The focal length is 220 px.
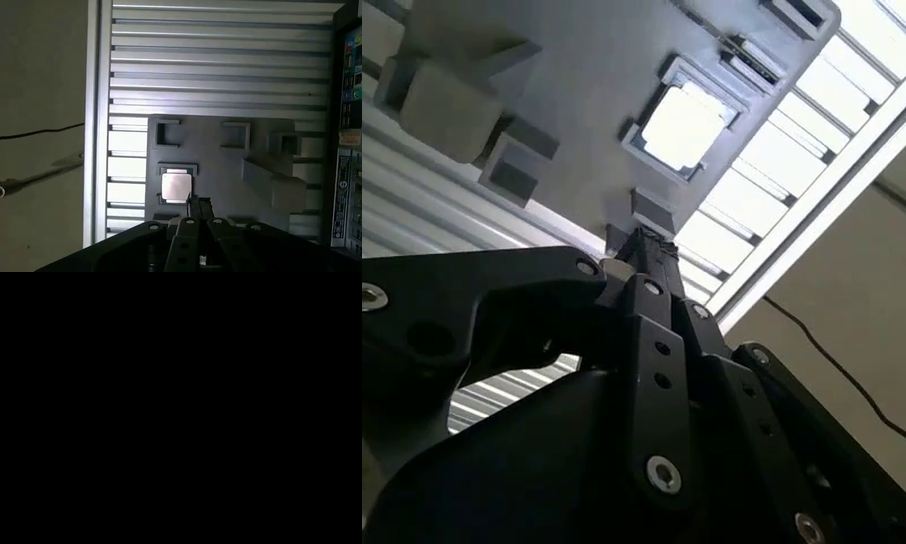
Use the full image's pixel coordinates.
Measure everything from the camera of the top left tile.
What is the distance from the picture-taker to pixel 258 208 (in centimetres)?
33.3

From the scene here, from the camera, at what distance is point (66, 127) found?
45.88 inches

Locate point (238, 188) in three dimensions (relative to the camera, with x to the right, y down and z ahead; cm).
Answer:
(8.6, 7.5, 33.2)

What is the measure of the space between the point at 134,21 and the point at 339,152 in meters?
0.353

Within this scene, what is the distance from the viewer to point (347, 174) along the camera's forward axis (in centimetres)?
31.3

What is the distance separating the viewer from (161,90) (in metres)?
0.335

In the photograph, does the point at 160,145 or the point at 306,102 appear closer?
the point at 160,145

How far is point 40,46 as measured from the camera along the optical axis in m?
1.157

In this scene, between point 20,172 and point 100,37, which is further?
point 20,172

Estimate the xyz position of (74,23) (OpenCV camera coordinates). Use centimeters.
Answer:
(-55.8, -59.9, 115.2)

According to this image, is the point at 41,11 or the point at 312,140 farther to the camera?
the point at 41,11

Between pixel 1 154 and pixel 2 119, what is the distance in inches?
7.21

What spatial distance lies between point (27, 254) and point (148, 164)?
1.334 m

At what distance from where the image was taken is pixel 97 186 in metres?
0.346

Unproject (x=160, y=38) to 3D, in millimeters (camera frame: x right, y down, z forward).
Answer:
(-32, -149, 333)

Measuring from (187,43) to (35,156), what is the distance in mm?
1175

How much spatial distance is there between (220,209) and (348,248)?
0.606ft

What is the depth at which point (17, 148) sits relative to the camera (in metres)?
1.174

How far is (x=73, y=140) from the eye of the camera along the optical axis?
3.846ft

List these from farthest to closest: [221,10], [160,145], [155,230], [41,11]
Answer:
[41,11]
[221,10]
[160,145]
[155,230]

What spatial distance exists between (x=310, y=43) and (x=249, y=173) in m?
0.215

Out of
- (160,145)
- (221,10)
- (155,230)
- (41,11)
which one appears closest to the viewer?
(155,230)

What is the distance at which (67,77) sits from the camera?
3.811 feet
